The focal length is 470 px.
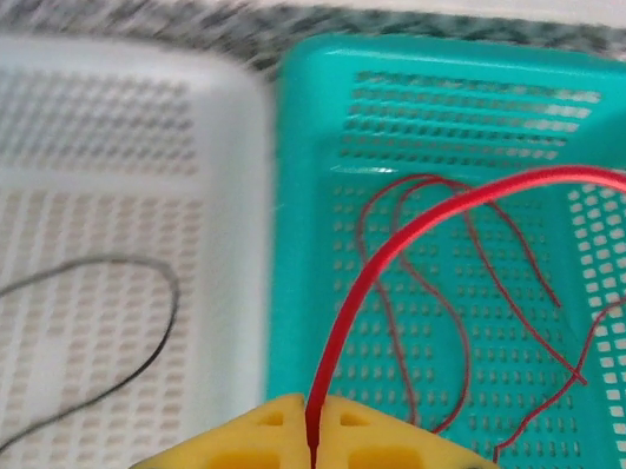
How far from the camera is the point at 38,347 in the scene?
0.290 metres

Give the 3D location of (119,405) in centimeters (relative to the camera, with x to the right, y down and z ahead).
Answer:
(-12.0, 10.7, 28.3)

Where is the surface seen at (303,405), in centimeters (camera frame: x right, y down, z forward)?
(-0.2, 3.1, 8.4)

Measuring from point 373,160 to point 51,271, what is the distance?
0.800 ft

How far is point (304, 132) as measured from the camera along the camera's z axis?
27.0 cm

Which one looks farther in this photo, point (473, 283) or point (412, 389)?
point (473, 283)

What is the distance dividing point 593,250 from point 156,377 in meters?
0.318

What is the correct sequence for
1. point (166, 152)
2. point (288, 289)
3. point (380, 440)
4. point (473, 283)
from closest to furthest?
1. point (380, 440)
2. point (288, 289)
3. point (166, 152)
4. point (473, 283)

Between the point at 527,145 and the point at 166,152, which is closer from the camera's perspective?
the point at 166,152

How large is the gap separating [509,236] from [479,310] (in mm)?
68

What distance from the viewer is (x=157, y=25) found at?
1.003 ft

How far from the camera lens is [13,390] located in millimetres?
279

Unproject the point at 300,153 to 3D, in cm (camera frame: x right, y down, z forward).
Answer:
(-0.7, -4.4, 25.7)

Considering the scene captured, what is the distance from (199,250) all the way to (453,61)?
20.7 centimetres

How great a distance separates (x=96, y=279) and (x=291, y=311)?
0.164 m

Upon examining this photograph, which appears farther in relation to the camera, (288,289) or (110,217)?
(110,217)

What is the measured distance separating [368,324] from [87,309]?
18.9 cm

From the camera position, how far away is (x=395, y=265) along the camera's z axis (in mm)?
342

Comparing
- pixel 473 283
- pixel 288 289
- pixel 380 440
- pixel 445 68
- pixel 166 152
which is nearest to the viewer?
pixel 380 440

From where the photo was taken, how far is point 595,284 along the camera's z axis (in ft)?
1.095

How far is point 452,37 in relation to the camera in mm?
325

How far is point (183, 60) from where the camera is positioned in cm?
26.7

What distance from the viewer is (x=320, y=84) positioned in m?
0.294
